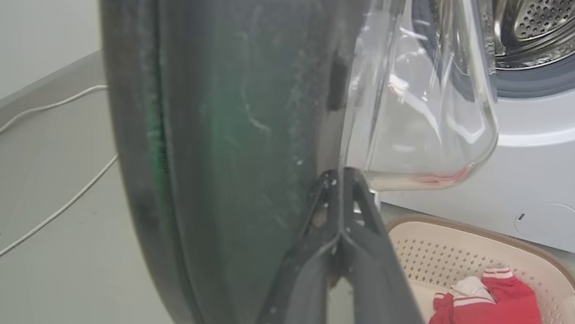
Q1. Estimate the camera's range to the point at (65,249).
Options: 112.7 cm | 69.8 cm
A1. 69.8 cm

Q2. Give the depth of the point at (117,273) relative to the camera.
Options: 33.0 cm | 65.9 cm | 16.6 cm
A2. 65.9 cm

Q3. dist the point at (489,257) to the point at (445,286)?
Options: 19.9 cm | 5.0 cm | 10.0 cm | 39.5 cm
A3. 10.0 cm

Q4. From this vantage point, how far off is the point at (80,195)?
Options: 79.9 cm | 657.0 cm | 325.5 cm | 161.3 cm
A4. 79.9 cm

